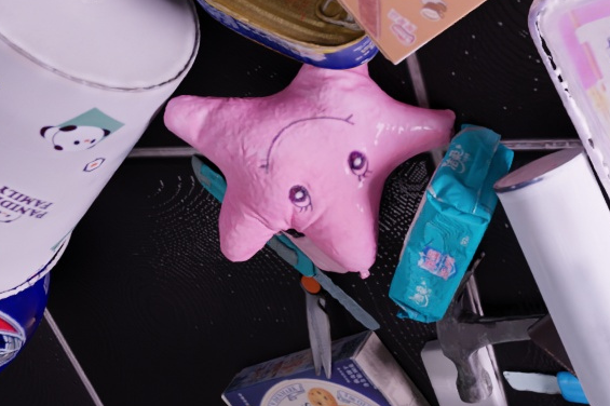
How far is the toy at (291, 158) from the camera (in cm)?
71.1
